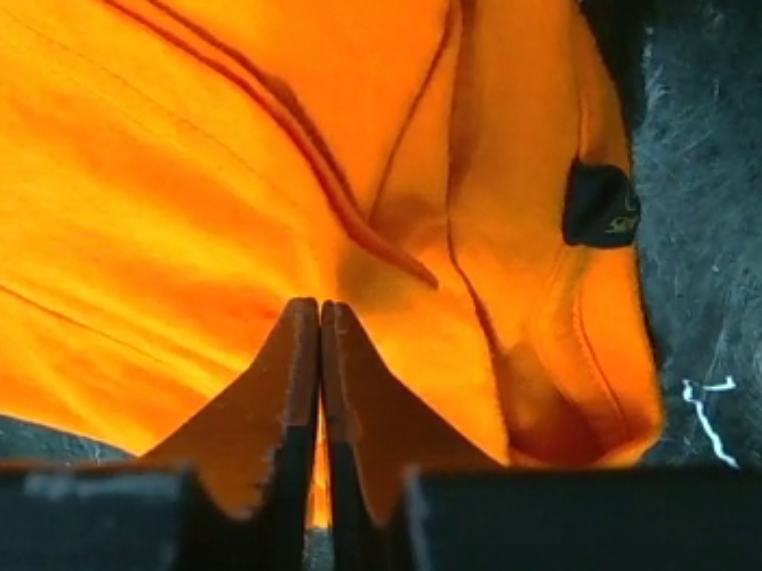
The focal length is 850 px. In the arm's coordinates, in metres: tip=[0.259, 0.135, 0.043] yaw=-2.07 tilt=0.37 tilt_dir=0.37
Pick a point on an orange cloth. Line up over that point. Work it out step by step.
Orange cloth: pixel (81, 22)
Spot straight below the gripper: (342, 260)
Offset right in the image ≈ -0.050 m
Offset up in the image ≈ 0.041 m
Image right, in the arm's axes = (cos(yaw), sin(yaw)) = (cos(-2.07), sin(-2.07)) = (-0.479, -0.878)
Image up, in the arm's axes = (-sin(yaw), cos(yaw)) = (0.878, -0.479)
Move = offset right × image right + offset up × image up = -0.050 × (-0.479, -0.878) + 0.041 × (0.878, -0.479) = (0.060, 0.024) m
Goal = tip + move = (0.259, 0.135) + (0.060, 0.024) = (0.319, 0.159) m
Distance to move = √(0.060² + 0.024²) = 0.065 m
Lined up to begin with (within 0.02 m)? 0.065 ≥ 0.02, so no
